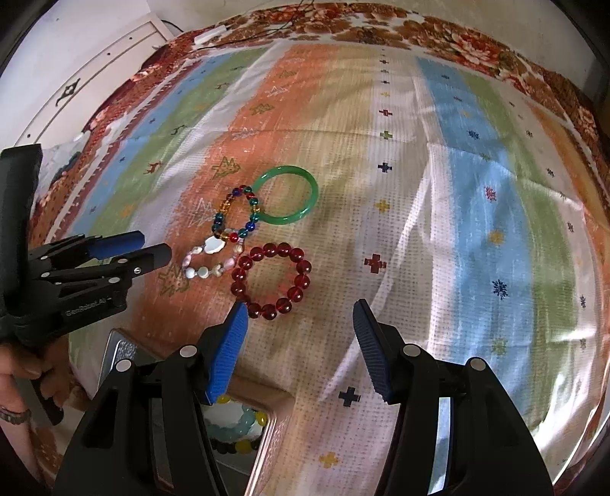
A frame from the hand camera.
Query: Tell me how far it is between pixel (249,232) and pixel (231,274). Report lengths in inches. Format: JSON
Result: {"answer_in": 1.8}
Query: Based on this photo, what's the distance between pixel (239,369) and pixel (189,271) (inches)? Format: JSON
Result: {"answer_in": 4.2}
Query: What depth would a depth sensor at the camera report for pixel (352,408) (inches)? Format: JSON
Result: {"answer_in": 5.7}
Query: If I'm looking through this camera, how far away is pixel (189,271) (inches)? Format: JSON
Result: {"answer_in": 8.4}
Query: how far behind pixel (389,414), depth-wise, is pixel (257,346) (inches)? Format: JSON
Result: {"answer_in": 1.7}
